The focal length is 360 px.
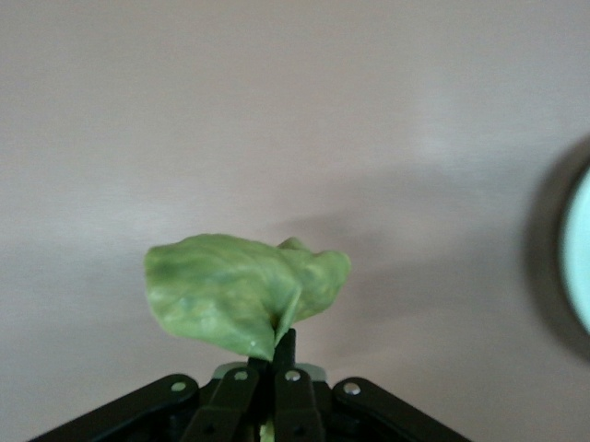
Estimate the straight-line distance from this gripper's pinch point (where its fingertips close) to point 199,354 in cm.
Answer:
12.2

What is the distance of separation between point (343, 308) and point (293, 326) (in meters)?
0.039

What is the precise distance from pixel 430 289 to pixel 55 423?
297mm

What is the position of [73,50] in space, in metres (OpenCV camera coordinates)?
(-0.160, -0.124, 0.252)

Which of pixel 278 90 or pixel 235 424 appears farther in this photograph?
pixel 278 90

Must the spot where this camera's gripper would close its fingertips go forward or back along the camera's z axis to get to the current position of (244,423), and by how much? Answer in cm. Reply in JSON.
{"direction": "back", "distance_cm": 6.9}

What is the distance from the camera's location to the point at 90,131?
0.255 meters

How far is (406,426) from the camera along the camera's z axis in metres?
0.093

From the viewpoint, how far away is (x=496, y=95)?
25.5 cm

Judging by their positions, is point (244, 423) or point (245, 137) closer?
point (244, 423)

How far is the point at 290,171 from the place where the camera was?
25.7 cm

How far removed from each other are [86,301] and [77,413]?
8.6 centimetres

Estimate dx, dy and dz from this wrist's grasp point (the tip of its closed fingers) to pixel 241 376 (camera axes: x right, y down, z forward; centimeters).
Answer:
(-0.8, -1.2, -4.7)

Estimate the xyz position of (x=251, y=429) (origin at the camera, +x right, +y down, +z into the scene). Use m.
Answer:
(-0.014, 0.061, 0.105)

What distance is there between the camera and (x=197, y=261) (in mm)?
133

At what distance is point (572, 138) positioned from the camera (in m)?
0.257

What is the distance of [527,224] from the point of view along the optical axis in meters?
0.260

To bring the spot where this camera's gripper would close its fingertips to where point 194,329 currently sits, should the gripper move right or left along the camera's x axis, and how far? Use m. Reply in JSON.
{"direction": "left", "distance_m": 0.026}

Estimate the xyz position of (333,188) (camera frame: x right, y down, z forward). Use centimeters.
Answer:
(2.5, -2.6, 25.8)

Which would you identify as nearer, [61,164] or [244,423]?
[244,423]

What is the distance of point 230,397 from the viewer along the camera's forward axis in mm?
104

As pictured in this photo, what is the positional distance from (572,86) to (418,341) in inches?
8.48

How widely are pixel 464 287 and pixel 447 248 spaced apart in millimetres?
32

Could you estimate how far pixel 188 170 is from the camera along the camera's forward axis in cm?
25.7

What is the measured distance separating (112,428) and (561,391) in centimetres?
31.2
